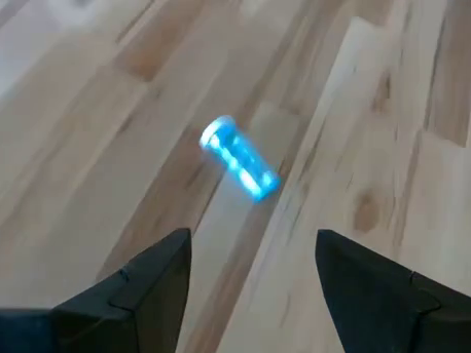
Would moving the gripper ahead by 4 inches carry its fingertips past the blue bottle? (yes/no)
No
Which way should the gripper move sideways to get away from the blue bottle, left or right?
Right
